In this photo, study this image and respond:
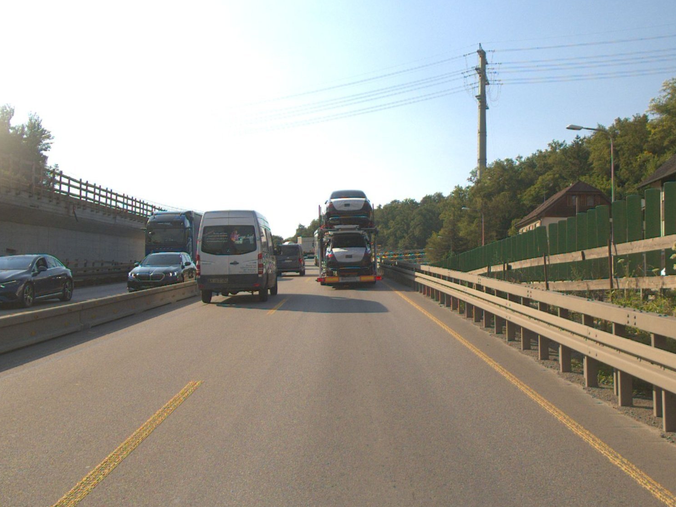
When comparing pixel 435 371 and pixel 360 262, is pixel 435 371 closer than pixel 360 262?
Yes

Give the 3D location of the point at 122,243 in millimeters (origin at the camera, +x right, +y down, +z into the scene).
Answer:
(-17084, -727, 58933)

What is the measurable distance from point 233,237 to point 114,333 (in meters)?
7.22

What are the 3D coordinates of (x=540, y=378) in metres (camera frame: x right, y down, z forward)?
(2.42, 1.42, 8.72)

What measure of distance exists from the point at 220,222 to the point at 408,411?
47.8 feet

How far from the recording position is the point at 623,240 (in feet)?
38.3

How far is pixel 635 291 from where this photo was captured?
9.82 metres

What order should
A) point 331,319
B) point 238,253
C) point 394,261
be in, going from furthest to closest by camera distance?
point 394,261 → point 238,253 → point 331,319

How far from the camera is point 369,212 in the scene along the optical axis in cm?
2807

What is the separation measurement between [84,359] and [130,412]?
152 inches

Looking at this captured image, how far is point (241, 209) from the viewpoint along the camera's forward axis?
20.8 m

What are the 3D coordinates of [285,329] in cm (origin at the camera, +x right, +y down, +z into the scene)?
(-101, 138, 1421)

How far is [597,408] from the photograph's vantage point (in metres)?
7.06

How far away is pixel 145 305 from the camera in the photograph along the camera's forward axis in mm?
19058

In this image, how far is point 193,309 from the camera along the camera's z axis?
64.9 ft

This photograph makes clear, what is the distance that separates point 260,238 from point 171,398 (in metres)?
13.6

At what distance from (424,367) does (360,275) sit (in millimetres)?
20221

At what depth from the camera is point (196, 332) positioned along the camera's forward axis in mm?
13741

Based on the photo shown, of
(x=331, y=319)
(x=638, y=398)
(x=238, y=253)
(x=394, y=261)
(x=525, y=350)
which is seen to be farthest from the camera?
(x=394, y=261)

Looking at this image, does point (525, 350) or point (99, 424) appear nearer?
point (99, 424)

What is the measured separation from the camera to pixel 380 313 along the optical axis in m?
17.2

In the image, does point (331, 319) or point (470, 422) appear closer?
point (470, 422)

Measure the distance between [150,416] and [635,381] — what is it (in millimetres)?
4681
